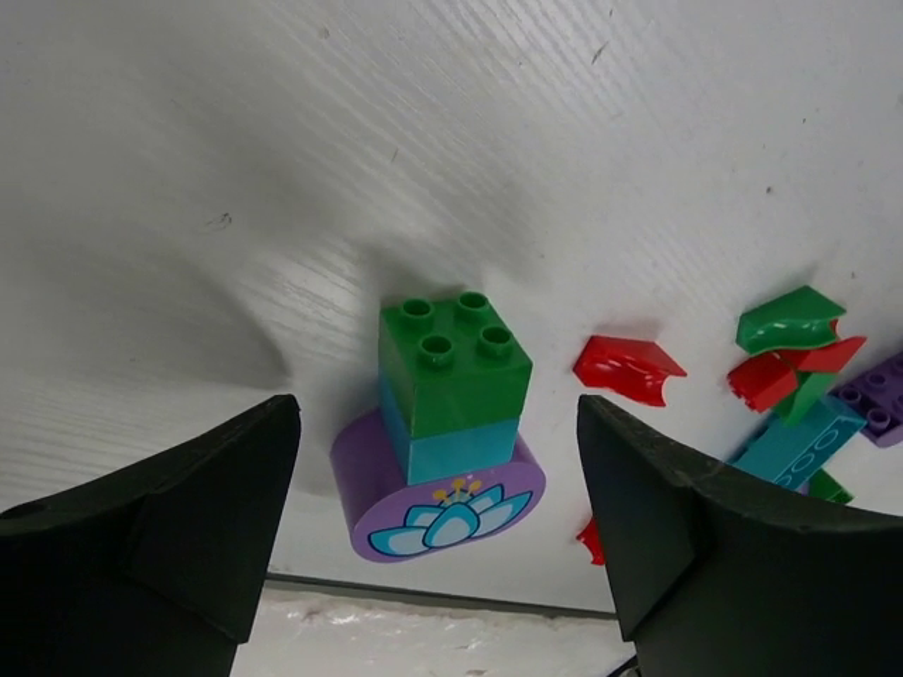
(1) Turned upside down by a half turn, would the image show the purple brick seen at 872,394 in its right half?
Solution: No
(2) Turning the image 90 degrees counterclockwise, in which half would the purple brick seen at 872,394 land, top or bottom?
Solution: Top
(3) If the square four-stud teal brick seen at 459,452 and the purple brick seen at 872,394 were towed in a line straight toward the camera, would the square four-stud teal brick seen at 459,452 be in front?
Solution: Yes
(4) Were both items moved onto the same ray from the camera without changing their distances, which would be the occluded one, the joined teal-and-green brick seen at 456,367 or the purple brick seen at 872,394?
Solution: The purple brick
